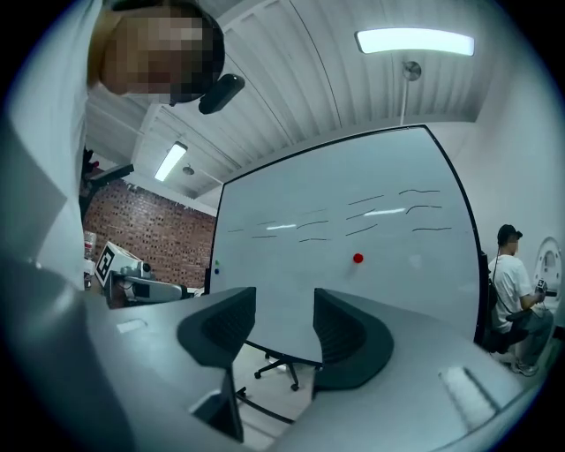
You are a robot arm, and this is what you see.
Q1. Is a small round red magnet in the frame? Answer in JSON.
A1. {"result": true}

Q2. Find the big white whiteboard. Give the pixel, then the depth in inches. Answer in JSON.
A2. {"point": [291, 265], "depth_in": 17.9}

